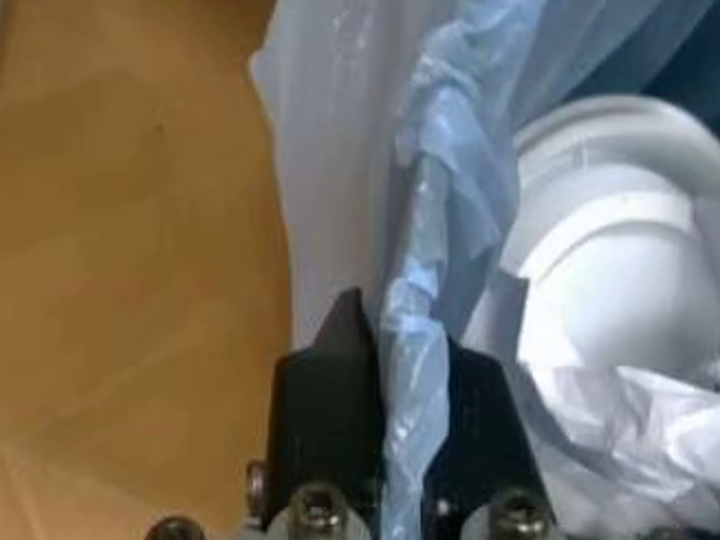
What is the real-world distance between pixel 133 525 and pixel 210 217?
0.29m

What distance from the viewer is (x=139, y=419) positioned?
74.5 centimetres

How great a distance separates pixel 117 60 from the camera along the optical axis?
846 mm

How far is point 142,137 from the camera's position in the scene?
835 millimetres

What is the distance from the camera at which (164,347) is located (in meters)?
0.78

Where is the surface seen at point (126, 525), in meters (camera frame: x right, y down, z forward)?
(-0.241, 0.197, 0.707)

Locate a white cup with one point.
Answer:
(619, 243)

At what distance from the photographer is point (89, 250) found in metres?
0.77

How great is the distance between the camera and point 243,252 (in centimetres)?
86.0

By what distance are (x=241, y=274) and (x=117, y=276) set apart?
0.15 meters

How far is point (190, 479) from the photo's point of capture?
2.462ft

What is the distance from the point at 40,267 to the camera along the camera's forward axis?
736 millimetres

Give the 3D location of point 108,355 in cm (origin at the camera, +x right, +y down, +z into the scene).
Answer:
(-27.0, 7.0, 74.7)
